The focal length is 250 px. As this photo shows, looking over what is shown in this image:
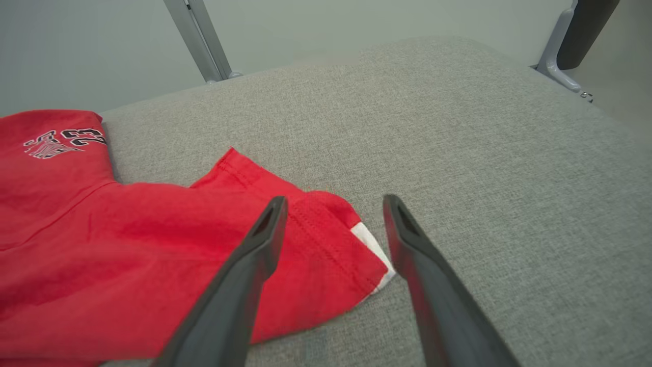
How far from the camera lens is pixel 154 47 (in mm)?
527

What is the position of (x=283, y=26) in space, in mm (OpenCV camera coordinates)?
(-95, -349, 555)

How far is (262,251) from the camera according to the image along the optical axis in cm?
7.8

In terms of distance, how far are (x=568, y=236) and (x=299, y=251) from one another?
5.72 inches

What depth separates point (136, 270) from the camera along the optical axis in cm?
12.8

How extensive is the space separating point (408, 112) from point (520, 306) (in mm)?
154

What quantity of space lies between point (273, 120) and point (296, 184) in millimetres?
84

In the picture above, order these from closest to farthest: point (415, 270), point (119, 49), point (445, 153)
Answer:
point (415, 270) → point (445, 153) → point (119, 49)

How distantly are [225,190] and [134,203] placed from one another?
5.1 cm

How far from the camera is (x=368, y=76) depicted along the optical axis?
0.868 ft

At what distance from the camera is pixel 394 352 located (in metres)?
0.11

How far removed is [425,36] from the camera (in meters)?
0.34

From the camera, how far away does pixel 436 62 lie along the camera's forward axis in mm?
272

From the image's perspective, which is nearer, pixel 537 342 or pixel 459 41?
pixel 537 342

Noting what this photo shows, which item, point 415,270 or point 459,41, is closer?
point 415,270

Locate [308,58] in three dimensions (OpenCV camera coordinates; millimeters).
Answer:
(-44, -304, 612)

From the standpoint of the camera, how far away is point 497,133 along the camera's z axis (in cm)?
18.6

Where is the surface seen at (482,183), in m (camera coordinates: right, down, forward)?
(0.099, 0.001, 0.159)

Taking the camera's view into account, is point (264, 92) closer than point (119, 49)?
Yes

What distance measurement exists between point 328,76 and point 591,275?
0.26m

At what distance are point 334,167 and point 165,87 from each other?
60.6 cm

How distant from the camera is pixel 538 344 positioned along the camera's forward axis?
0.347ft

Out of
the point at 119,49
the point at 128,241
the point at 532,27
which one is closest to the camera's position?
the point at 128,241
